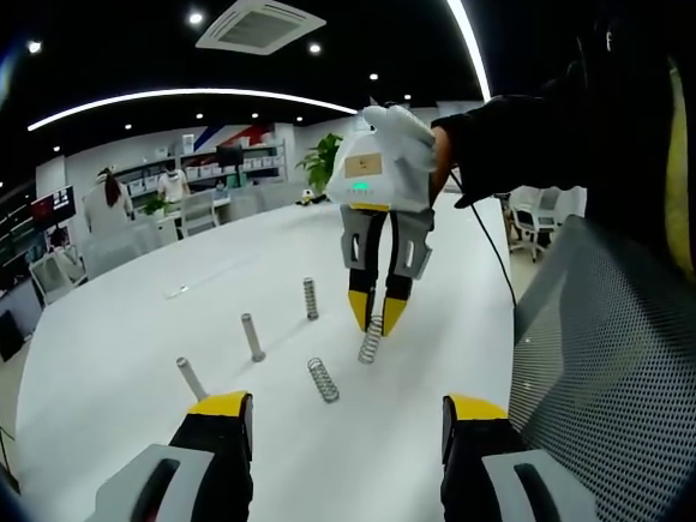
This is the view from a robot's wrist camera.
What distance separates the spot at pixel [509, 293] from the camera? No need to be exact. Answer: Roughly 363 millimeters.
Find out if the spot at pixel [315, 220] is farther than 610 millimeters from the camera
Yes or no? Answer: Yes.
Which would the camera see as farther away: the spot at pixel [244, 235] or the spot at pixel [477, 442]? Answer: The spot at pixel [244, 235].
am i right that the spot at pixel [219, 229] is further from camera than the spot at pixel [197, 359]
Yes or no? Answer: Yes.
